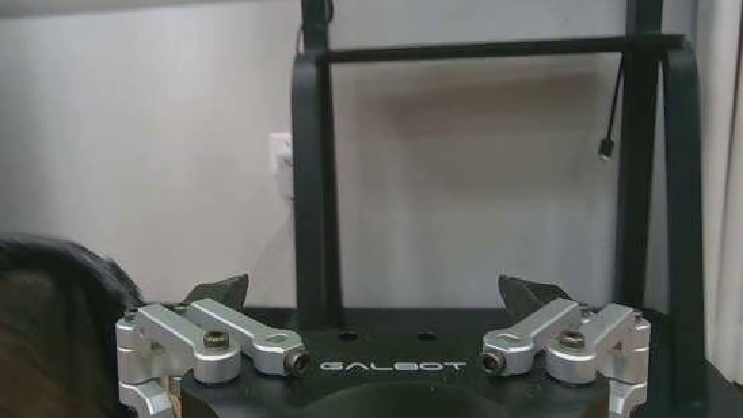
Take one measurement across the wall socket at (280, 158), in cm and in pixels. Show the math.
True size ≈ 12.9 cm
Edges: (279, 132), (283, 197)
Size in pixels = sqrt((283 - 279)^2 + (197 - 132)^2) = 65 px
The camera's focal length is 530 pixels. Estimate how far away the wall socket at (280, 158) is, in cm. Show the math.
Distance = focal length * true size / size in pixels = 530 * 12.9 / 65 = 105.2 cm
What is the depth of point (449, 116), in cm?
100.2
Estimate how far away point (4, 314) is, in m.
0.318
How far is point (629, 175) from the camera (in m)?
0.864
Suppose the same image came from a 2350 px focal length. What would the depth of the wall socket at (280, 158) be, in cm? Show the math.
Distance = focal length * true size / size in pixels = 2350 * 12.9 / 65 = 466.4 cm
